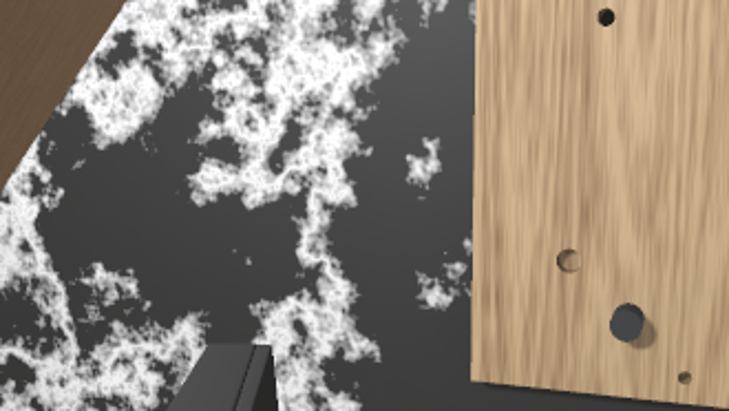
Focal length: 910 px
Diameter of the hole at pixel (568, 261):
1.2 cm
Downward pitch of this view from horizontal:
67 degrees
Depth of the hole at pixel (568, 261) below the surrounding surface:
0.8 cm
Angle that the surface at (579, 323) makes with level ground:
0 degrees
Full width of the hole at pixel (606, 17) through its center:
0.8 cm
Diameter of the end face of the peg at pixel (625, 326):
1.5 cm
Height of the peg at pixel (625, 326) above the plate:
1.3 cm
